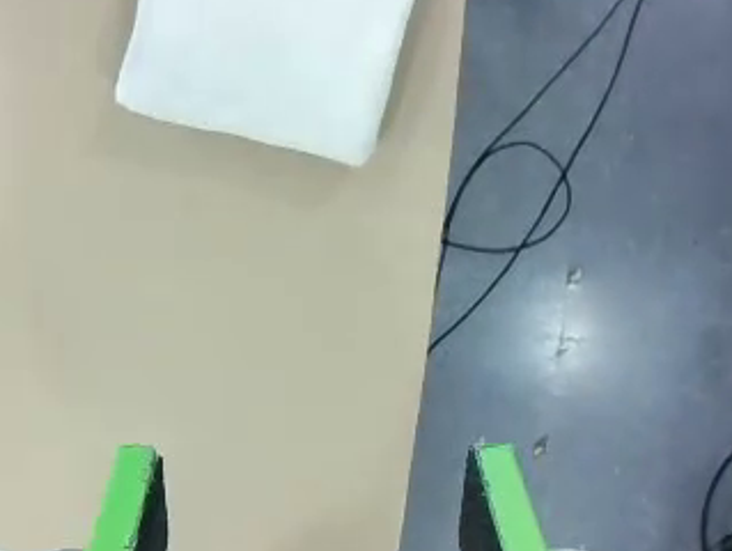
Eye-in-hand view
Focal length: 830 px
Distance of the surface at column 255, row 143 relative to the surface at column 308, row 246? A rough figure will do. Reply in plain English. The Euclidean distance from the surface at column 308, row 246 to the surface at column 255, row 143 measures 8 centimetres.
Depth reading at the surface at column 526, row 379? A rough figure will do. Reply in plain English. The depth of the surface at column 526, row 379 is 156 centimetres.
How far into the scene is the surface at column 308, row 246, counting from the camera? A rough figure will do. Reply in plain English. The surface at column 308, row 246 has a depth from the camera of 60 centimetres.
